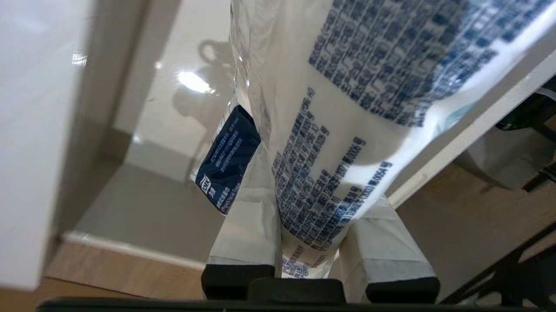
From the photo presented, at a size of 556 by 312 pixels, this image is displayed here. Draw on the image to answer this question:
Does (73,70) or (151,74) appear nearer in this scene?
(73,70)

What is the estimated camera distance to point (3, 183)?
23.3 centimetres

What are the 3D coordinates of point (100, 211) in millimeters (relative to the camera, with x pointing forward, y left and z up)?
(402, 258, -74)

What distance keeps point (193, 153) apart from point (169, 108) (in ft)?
0.29

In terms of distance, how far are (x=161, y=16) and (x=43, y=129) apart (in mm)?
221

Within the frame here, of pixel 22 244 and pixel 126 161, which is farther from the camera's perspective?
pixel 126 161

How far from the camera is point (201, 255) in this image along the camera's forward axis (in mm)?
436

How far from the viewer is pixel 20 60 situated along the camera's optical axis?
0.18m

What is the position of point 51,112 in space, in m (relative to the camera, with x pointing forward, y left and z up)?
(0.204, 0.168, 0.035)

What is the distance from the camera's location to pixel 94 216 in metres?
0.39

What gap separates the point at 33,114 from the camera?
0.668ft

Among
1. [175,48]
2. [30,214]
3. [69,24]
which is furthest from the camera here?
[175,48]

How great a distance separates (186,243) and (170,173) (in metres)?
0.14

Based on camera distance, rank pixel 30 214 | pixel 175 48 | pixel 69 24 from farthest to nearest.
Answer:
1. pixel 175 48
2. pixel 30 214
3. pixel 69 24

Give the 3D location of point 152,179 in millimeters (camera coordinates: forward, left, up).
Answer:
(500, 227, -34)

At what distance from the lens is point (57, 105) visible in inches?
7.95

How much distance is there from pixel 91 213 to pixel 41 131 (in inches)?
8.72

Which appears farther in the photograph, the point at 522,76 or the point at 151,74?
the point at 151,74

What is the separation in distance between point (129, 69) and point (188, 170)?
0.614 feet

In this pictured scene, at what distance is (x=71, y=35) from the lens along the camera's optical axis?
0.585ft

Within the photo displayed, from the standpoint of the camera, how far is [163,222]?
0.44 metres

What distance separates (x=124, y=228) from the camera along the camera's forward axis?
402mm

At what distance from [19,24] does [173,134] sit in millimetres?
294
